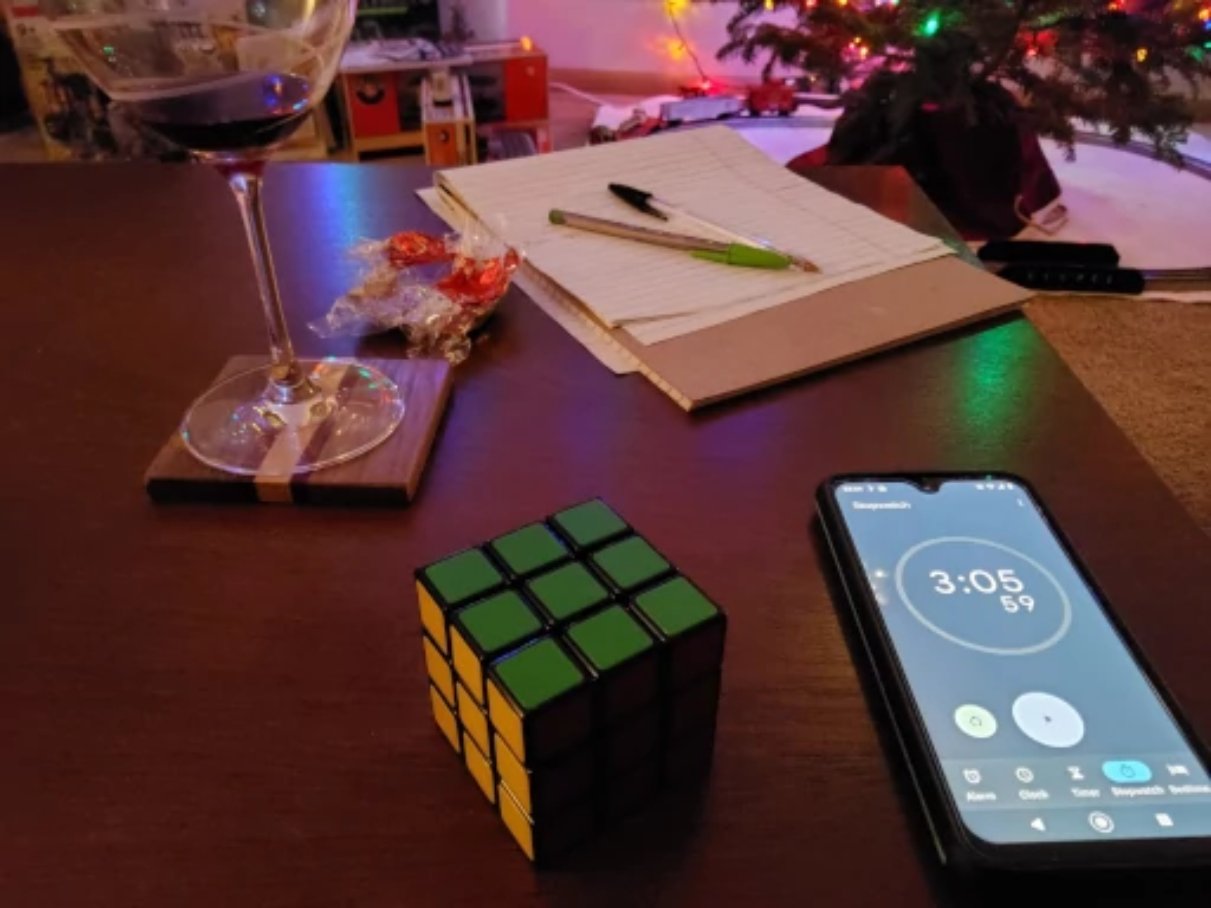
What's the distance from my viewpoint to the rubik's cube (cm)? No need to be exact.
=> Approximately 44 cm
What's the distance from my viewpoint to the green pen (cm)? No need to be exact.
=> Approximately 73 cm
What's the distance from my viewpoint to the wine glass stem (cm)? No need to be exact.
=> Approximately 59 cm
What's the distance from my viewpoint to the surface at 488,341 (cm)? No need to be exact.
=> Approximately 67 cm
